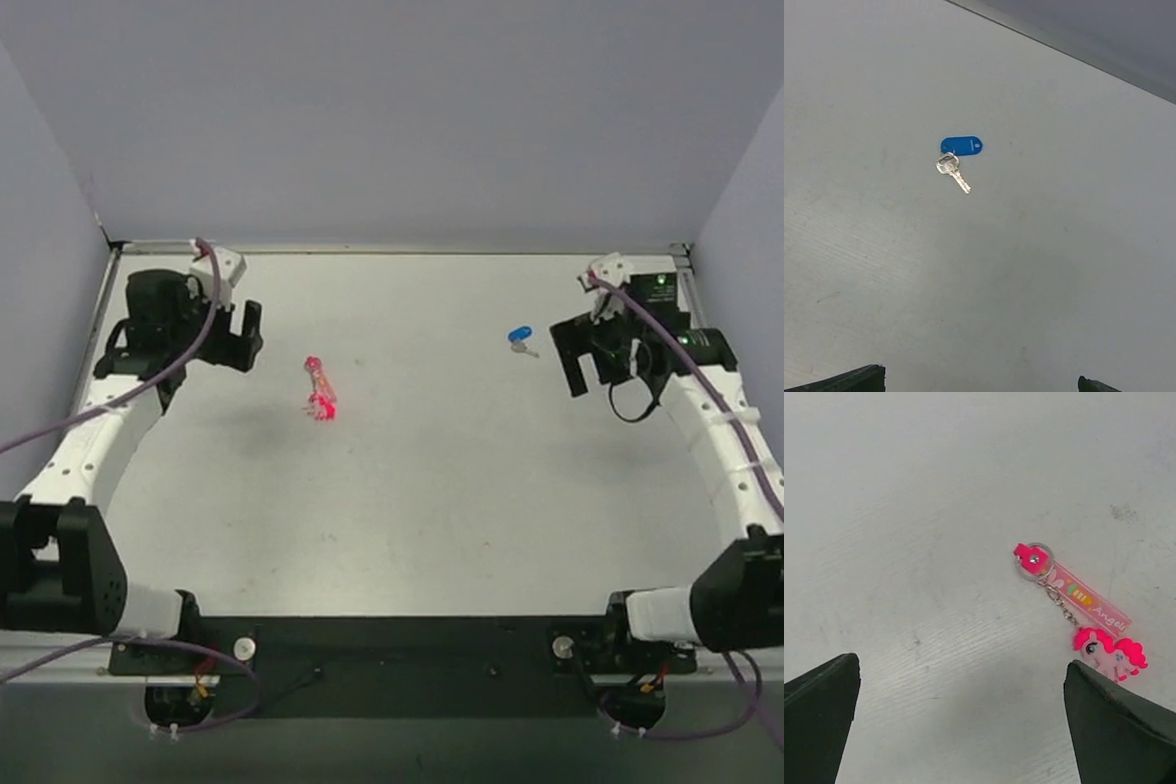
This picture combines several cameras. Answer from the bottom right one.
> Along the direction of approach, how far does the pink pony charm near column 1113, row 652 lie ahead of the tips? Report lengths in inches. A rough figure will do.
around 3 inches
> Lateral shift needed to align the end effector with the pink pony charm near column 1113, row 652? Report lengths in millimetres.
106 millimetres right
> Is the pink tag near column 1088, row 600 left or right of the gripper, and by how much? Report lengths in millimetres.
89 millimetres right
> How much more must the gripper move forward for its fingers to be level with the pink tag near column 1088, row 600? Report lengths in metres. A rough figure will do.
around 0.12 metres
